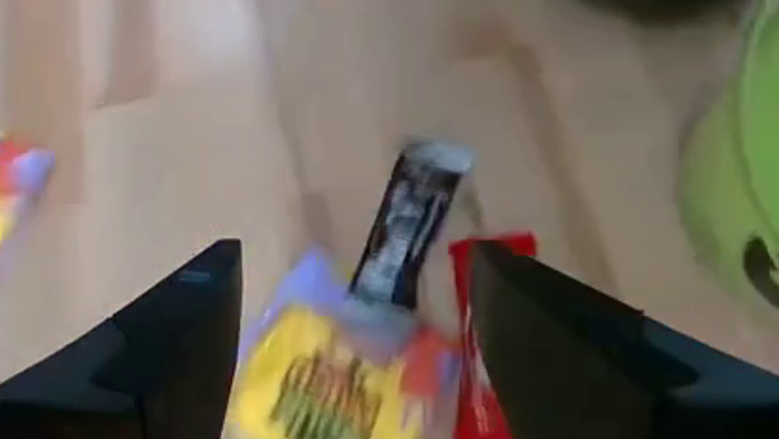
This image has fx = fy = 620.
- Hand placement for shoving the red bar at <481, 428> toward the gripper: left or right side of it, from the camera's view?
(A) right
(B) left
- A
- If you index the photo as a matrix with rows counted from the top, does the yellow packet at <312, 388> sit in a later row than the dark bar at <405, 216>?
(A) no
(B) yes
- B
